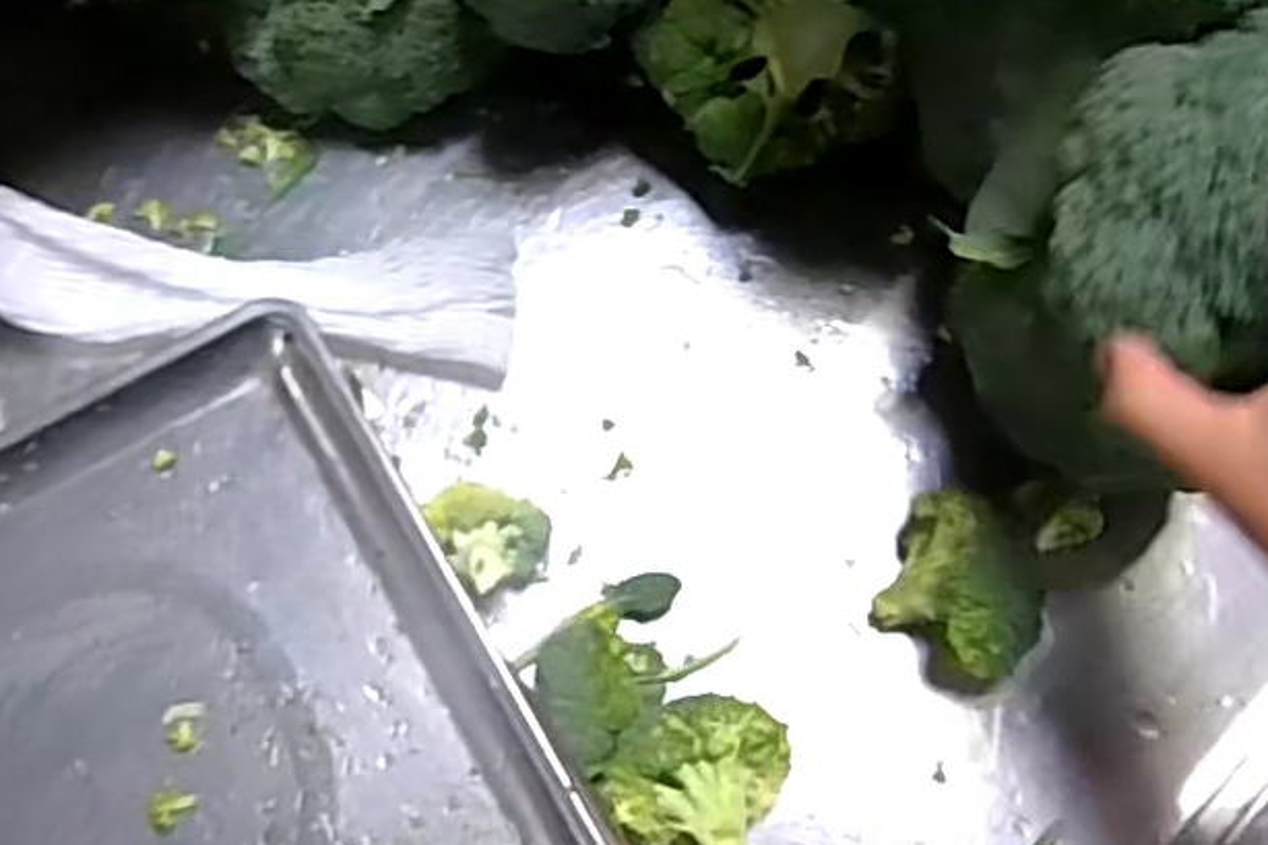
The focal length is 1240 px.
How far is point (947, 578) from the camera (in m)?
0.476
